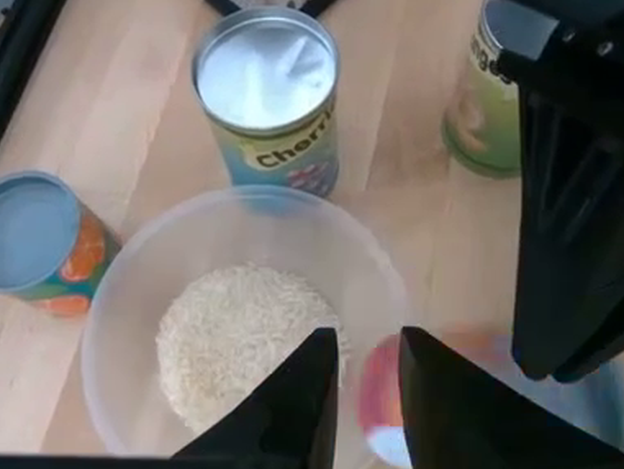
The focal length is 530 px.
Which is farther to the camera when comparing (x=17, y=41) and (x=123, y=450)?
(x=17, y=41)

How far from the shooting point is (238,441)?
6.0 cm

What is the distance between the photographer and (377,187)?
12.85 inches

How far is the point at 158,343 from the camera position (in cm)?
28.5

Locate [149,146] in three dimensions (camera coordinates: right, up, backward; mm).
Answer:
(-105, 56, -344)

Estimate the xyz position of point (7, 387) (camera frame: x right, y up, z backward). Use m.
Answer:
(-0.170, -0.085, -0.291)

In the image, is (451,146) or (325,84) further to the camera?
(451,146)

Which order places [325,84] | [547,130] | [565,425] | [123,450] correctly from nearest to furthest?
1. [565,425]
2. [547,130]
3. [325,84]
4. [123,450]

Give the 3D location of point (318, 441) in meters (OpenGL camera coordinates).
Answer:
(0.001, -0.026, -0.067)

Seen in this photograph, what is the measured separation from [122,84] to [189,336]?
0.186 m

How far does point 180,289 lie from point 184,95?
137 mm

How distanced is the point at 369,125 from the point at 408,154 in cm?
3.2

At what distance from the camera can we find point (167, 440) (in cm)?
26.8

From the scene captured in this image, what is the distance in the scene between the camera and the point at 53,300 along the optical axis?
280 mm

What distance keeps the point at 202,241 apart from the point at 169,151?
77 millimetres

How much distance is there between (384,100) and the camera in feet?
1.142

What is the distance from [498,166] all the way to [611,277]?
201 millimetres

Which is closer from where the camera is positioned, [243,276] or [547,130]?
[547,130]

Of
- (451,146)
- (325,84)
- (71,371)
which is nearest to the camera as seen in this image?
(325,84)

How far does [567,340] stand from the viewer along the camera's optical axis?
5.35 inches

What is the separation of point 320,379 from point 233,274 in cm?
22.3

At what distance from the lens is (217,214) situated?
0.295 m

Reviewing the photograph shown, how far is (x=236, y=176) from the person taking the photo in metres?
0.284
